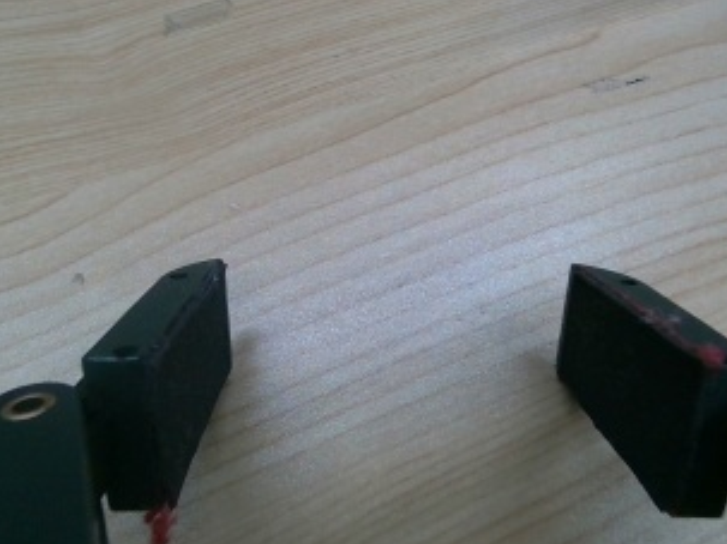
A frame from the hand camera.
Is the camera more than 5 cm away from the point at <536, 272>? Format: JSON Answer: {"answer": true}
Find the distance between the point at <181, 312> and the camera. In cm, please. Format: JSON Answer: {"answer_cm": 7.0}
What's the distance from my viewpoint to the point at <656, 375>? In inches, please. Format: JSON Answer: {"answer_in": 2.8}
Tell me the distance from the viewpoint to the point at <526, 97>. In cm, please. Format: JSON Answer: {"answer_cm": 14.7}
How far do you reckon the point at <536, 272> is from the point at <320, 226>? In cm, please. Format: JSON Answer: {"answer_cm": 5.1}
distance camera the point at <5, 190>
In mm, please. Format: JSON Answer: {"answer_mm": 127}
